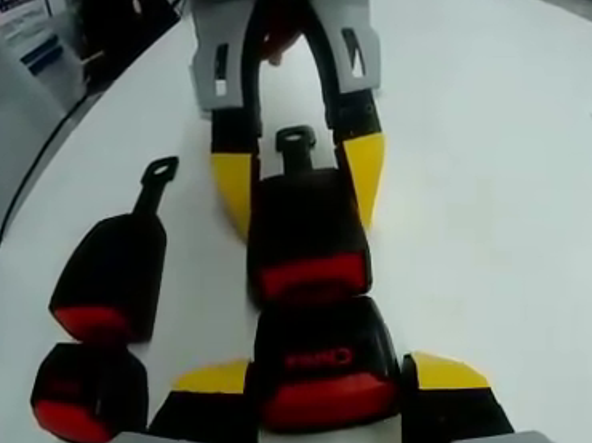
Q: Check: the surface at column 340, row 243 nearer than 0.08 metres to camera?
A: no
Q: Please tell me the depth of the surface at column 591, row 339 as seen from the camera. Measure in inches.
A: 4.1 inches
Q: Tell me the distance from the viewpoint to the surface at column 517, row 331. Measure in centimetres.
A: 12.0 centimetres
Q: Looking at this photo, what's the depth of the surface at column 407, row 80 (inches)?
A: 12.1 inches
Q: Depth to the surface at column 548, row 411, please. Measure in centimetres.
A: 9.1 centimetres
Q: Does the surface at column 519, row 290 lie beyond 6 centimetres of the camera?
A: yes
